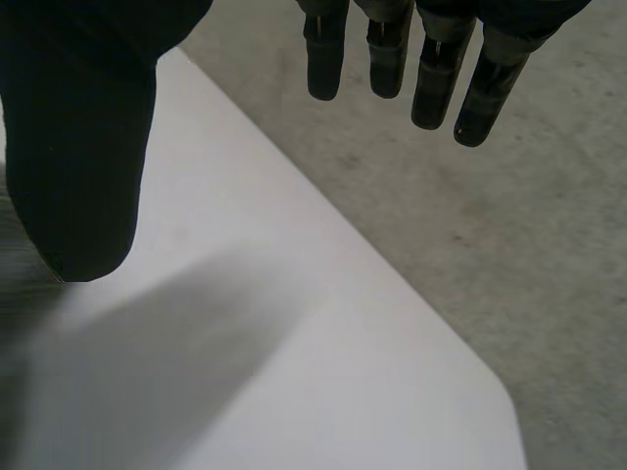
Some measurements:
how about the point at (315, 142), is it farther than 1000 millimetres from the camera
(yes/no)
No.
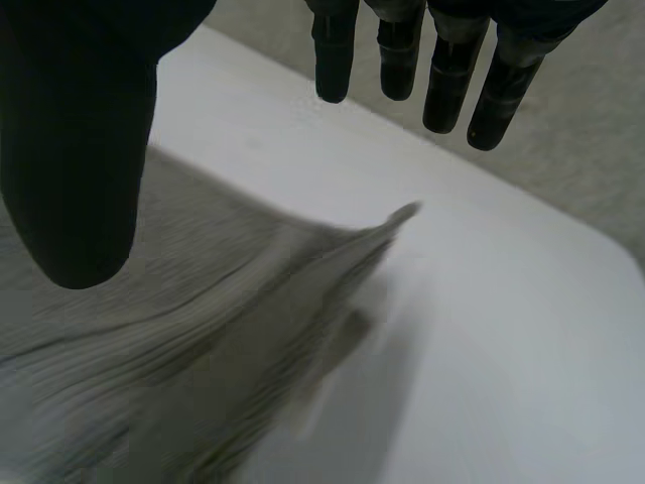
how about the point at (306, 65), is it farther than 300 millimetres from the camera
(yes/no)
Yes.
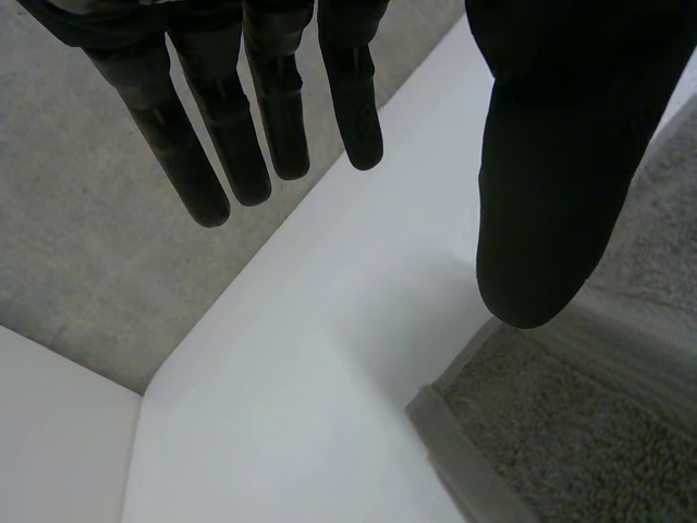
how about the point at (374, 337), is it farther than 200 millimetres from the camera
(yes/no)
Yes.
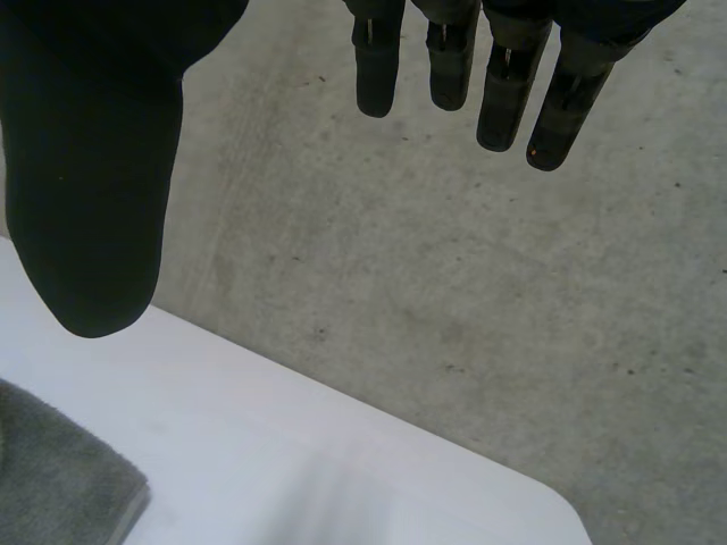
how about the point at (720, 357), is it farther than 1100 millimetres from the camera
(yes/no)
No.
